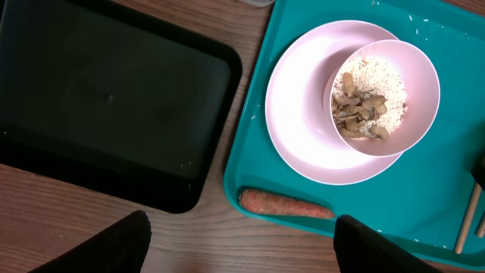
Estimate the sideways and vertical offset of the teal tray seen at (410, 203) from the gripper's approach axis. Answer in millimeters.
right: 225, then down: 152
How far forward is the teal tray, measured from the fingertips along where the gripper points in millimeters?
186
